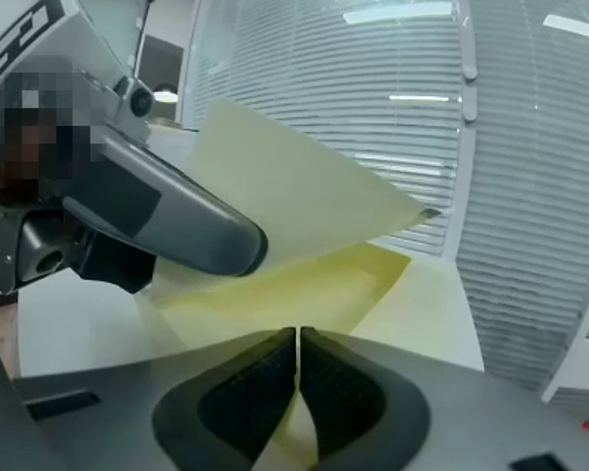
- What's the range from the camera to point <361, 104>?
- Roughly 0.502 m from the viewpoint.
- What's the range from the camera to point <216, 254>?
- Roughly 0.083 m from the viewpoint.
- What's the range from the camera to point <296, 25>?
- Roughly 0.540 m from the viewpoint.
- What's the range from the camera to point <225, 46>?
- Roughly 0.703 m from the viewpoint.
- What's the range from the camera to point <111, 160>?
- Roughly 0.062 m from the viewpoint.
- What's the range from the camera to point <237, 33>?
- Roughly 0.663 m from the viewpoint.
